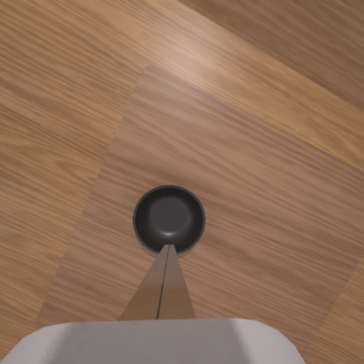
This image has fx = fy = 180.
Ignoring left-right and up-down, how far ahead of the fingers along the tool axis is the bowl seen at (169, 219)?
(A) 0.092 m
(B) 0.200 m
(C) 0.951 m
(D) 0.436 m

(A)

